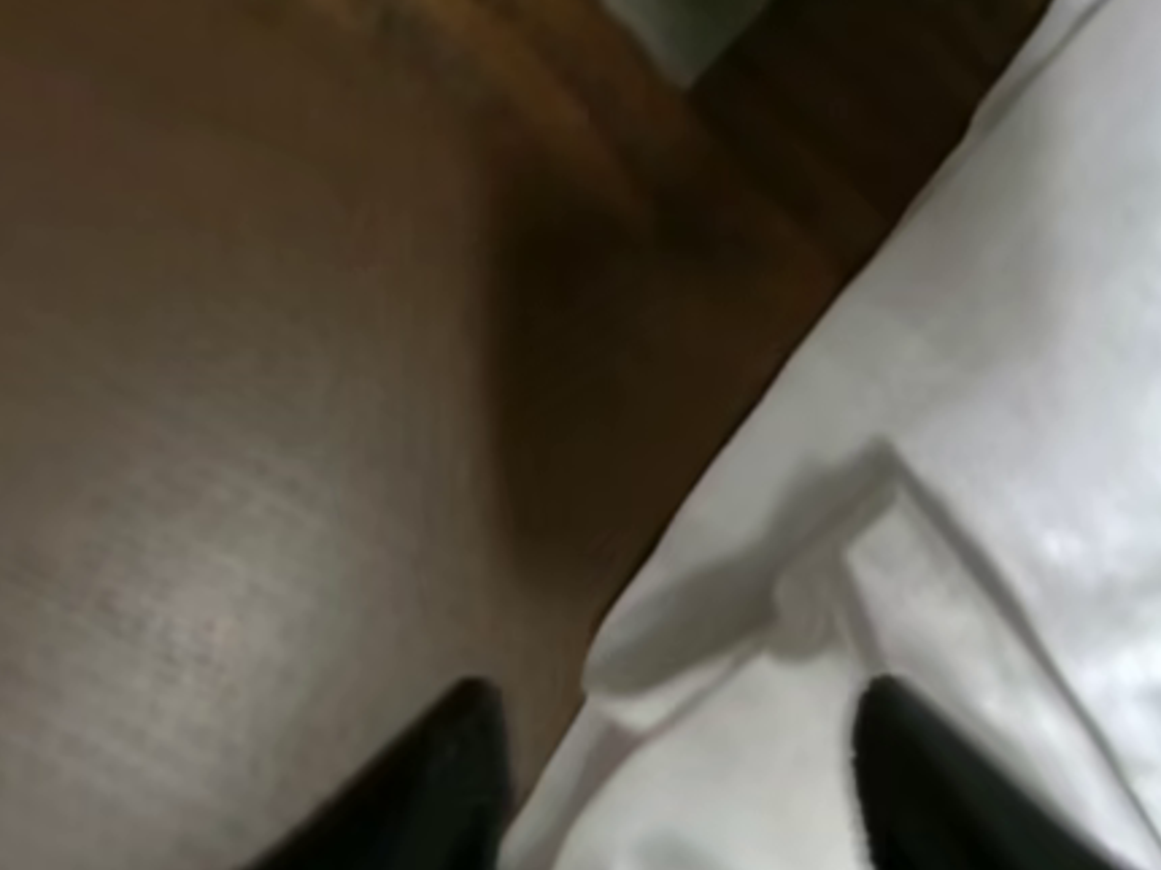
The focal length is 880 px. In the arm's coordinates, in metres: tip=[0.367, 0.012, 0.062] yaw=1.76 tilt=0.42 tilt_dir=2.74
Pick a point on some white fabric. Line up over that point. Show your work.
White fabric: pixel (1116, 490)
Spot straight below the gripper: (583, 548)
Error right in the picture ≈ 0.114 m
Error up in the picture ≈ 0.008 m
Picture right, in the arm's axes = (cos(yaw), sin(yaw)) = (cos(1.76), sin(1.76)) = (-0.188, 0.982)
Picture up, in the arm's axes = (-sin(yaw), cos(yaw)) = (-0.982, -0.188)
Move = error right × picture right + error up × picture up = 0.114 × (-0.188, 0.982) + 0.008 × (-0.982, -0.188) = (-0.029, 0.110) m
Goal = tip + move = (0.367, 0.012) + (-0.029, 0.110) = (0.338, 0.122) m
Distance to move = √((-0.029)² + 0.110²) = 0.114 m
Lined up before the move (within 0.02 m)? 0.114 ≥ 0.02, so no
